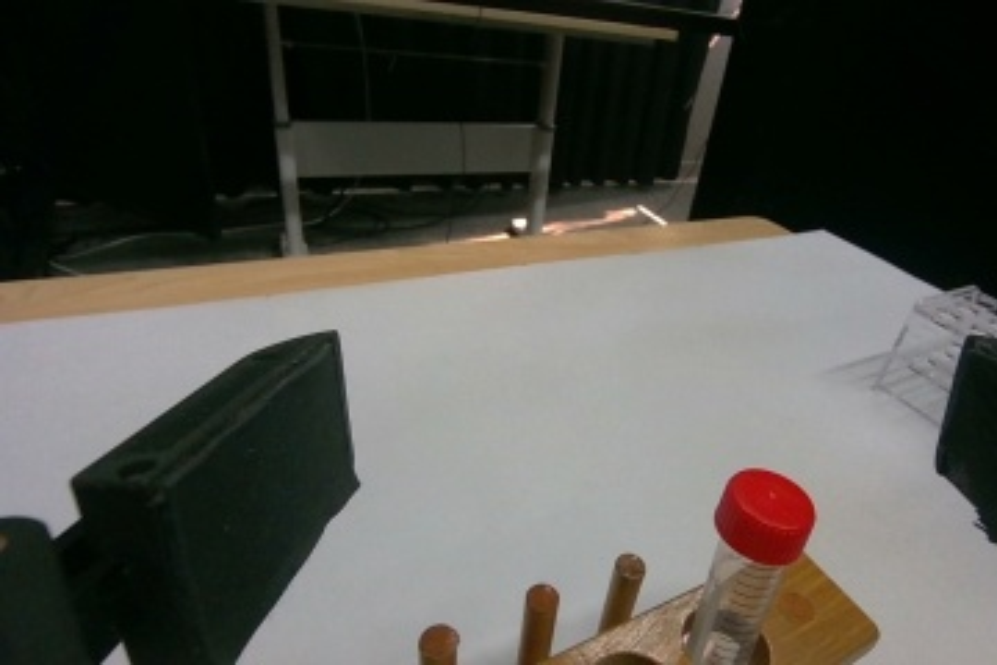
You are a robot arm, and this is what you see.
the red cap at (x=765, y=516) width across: 0.02 meters.
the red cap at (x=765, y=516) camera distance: 0.13 meters.
